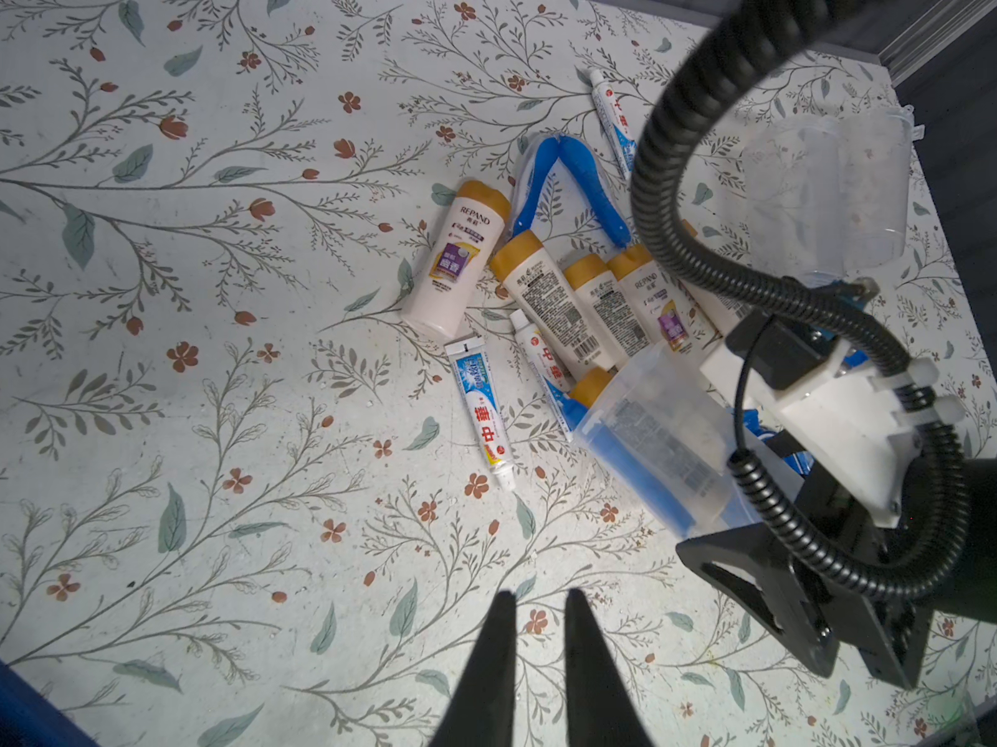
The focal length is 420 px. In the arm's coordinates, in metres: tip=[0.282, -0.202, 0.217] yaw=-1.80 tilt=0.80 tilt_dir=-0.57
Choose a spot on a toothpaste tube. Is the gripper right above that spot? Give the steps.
Toothpaste tube: pixel (468, 351)
Where the gripper would land: (437, 537)
Offset right in the picture ≈ 0.014 m
Offset up in the picture ≈ 0.118 m
Picture right, in the arm's axes = (cos(yaw), sin(yaw)) = (cos(-1.80), sin(-1.80)) = (-0.227, -0.974)
Picture up, in the arm's axes = (-sin(yaw), cos(yaw)) = (0.974, -0.227)
Move = offset right · picture right + offset up · picture up = 0.014 · (-0.227, -0.974) + 0.118 · (0.974, -0.227) = (0.112, -0.040) m
Target = tip + move = (0.282, -0.202) + (0.112, -0.040) = (0.394, -0.242) m
Length of the move = √(0.112² + (-0.040)²) = 0.119 m
Lined up (within 0.02 m)? 0.119 ≥ 0.02, so no
